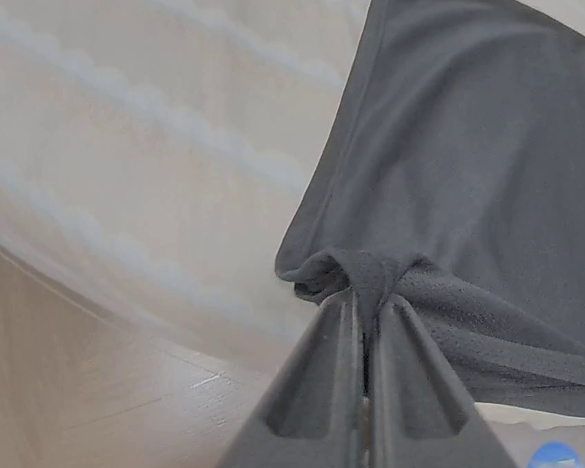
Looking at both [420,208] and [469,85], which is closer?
[420,208]

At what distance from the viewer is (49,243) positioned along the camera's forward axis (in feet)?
0.67

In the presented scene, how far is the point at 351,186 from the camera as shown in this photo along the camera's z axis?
7.84 inches

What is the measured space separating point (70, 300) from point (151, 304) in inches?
18.36

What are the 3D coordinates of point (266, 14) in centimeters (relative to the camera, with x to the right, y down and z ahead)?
(-2.4, -15.4, 22.7)

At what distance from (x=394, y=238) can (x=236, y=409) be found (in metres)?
0.49

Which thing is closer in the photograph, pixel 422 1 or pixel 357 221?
pixel 357 221

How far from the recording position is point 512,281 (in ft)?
0.64

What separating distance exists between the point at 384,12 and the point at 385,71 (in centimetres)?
6.5

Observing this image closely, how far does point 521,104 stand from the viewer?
0.24 meters

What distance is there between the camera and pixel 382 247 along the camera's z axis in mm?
191

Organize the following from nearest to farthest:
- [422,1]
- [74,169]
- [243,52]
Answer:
1. [74,169]
2. [243,52]
3. [422,1]

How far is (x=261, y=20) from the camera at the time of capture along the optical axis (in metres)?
0.22

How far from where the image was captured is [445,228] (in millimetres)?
199

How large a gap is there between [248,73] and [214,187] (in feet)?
0.26

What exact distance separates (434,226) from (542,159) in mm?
116

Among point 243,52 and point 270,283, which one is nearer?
point 270,283

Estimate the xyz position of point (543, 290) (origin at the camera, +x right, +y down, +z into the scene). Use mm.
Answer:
(152, 45, 198)

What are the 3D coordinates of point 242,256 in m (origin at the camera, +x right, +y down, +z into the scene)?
(-0.025, 0.012, 0.188)

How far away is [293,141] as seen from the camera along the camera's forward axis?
205mm

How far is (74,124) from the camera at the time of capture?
0.19 meters

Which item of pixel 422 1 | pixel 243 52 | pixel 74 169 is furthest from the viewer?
pixel 422 1

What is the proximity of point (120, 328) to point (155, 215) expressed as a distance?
0.46 meters
